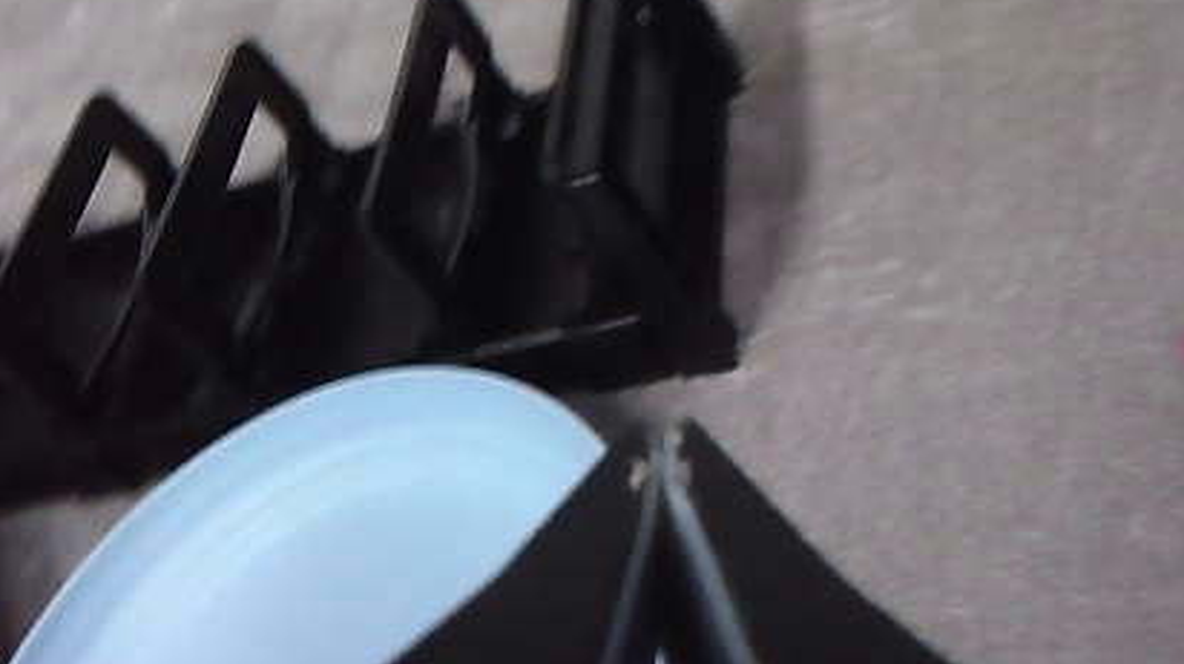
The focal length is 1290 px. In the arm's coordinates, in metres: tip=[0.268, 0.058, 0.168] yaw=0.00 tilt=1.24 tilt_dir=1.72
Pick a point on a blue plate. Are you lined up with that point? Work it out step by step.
Blue plate: pixel (297, 553)
Where the gripper would land if it went straight down: below the picture
Gap right in the picture: about -0.174 m
Gap up in the picture: about 0.129 m
Picture right, in the arm's axes = (cos(yaw), sin(yaw)) = (cos(0.00), sin(0.00)) = (1.000, 0.000)
Picture up, in the arm's axes = (-sin(yaw), cos(yaw)) = (0.000, 1.000)
Move = gap right * picture right + gap up * picture up = -0.174 * (1.000, 0.000) + 0.129 * (0.000, 1.000) = (-0.174, 0.129) m
New position = tip + move = (0.268, 0.058) + (-0.174, 0.129) = (0.094, 0.187) m
Distance to move = sqrt((-0.174)^2 + 0.129^2) = 0.217 m
Lined up (within 0.02 m)? 0.217 >= 0.02, so no
